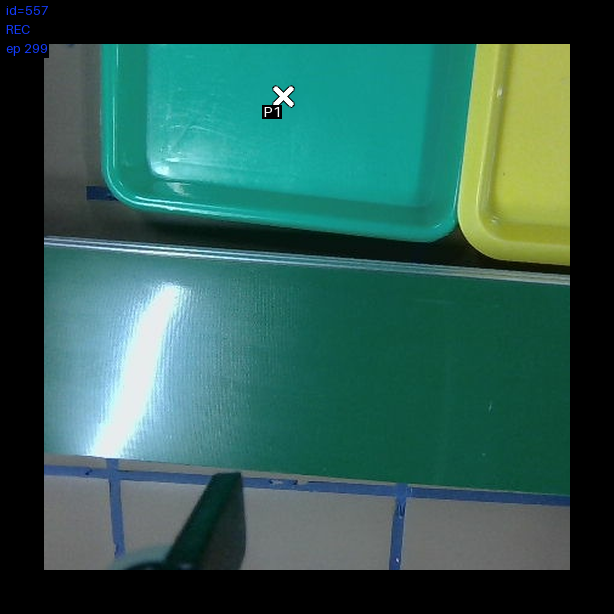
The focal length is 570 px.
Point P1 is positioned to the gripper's left.
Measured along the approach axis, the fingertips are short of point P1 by 10.0 inches.
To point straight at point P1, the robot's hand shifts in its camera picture up.
